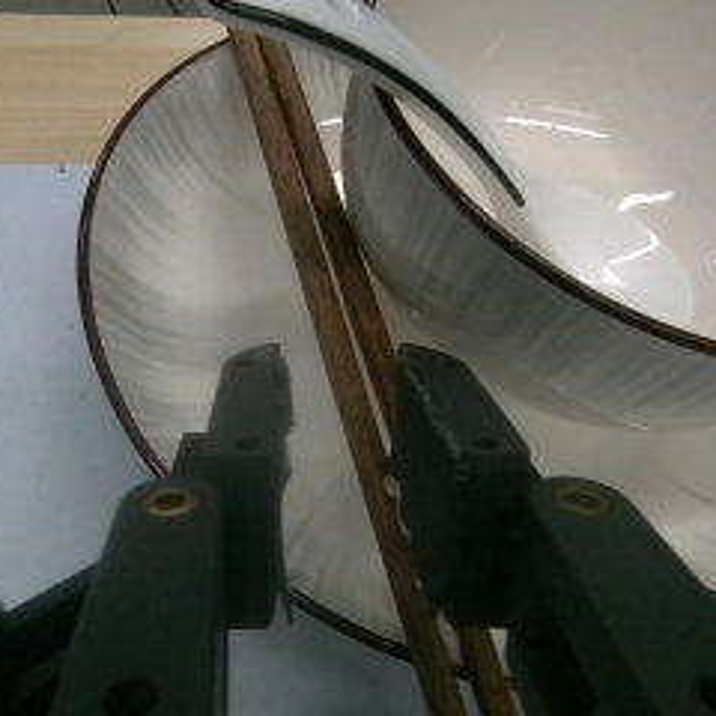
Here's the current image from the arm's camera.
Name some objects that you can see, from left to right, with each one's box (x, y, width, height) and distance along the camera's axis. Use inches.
brown wooden chopstick: [230, 30, 235, 686], 3.9 in
brown wooden chopstick: [260, 39, 256, 677], 3.9 in

